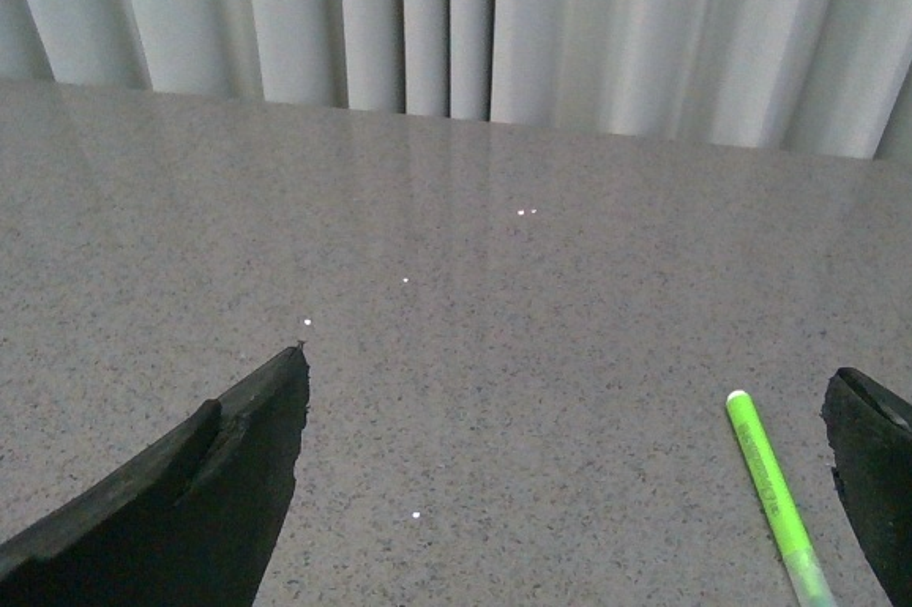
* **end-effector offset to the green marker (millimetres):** right: 128; down: 201; forward: 123
